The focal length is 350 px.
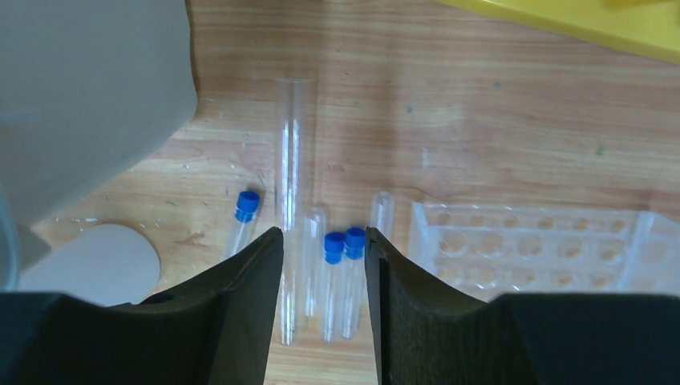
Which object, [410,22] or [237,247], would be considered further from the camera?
[237,247]

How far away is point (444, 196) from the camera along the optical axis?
0.201m

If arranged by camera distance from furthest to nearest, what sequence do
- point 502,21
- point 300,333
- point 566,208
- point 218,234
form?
1. point 300,333
2. point 218,234
3. point 566,208
4. point 502,21

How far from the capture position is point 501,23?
166 mm

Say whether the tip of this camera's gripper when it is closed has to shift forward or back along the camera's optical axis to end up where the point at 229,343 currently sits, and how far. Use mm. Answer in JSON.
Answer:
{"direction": "back", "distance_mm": 76}

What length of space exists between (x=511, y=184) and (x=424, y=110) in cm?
6.5

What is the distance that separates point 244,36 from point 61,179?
0.374 ft

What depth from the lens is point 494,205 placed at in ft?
0.655

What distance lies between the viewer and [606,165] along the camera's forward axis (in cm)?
18.4

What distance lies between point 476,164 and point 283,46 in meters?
0.123

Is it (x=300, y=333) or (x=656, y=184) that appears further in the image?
(x=300, y=333)

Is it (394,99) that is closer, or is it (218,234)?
(394,99)

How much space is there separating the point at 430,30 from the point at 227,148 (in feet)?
0.425

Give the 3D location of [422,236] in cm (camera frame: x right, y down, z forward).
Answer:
(5.2, 2.8, 21.1)

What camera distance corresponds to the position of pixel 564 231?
20.0 centimetres

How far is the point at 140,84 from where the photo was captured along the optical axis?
146 mm

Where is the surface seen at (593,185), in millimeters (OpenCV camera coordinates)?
(142, -3, 189)

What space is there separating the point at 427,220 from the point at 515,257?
0.193ft

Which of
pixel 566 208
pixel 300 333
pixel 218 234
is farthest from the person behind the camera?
pixel 300 333

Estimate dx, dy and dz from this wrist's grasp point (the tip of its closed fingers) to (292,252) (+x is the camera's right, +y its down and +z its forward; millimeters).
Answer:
(-23, 21, 78)

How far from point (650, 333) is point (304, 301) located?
0.736ft

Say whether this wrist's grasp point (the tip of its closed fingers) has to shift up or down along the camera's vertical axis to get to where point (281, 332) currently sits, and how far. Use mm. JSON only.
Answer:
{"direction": "down", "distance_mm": 85}

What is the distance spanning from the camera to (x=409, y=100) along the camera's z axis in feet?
0.603

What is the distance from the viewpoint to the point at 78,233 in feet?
0.796

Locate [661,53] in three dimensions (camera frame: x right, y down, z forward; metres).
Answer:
(0.149, -0.063, 0.157)

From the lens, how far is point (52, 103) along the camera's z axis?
0.327ft

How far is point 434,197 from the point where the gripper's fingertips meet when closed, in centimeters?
8.4
